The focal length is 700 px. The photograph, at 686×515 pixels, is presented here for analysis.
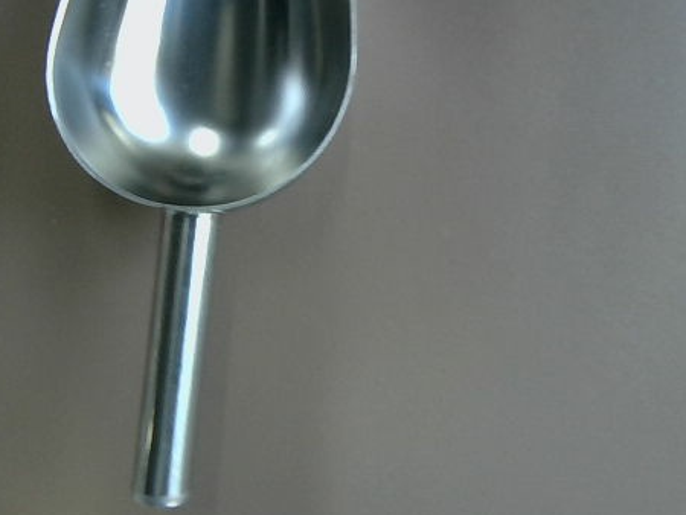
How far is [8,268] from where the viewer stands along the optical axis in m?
0.267

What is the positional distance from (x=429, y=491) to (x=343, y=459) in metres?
0.034

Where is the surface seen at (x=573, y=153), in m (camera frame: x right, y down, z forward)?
(0.081, -0.037, 0.245)

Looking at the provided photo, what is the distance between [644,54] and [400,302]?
4.75 inches

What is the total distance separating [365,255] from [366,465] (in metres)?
0.080

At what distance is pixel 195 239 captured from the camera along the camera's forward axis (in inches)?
10.26

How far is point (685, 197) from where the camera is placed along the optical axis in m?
0.244

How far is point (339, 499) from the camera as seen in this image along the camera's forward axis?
0.891 ft

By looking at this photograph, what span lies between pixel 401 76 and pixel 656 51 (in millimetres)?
87

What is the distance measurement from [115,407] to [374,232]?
121mm

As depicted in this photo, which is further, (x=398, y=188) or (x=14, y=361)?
(x=14, y=361)

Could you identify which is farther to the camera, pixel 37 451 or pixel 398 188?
pixel 37 451

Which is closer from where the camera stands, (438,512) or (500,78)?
(500,78)

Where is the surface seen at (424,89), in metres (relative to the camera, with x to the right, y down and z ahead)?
(0.029, -0.060, 0.247)

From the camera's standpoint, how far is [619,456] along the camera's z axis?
26.0 centimetres

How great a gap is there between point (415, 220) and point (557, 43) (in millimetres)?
78

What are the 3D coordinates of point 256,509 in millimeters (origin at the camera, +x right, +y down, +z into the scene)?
(-33, 97, 275)

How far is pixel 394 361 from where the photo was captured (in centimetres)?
26.2

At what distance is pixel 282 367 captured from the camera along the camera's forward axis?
0.266 m

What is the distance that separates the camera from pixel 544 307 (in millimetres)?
254

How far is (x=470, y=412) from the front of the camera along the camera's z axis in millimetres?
263
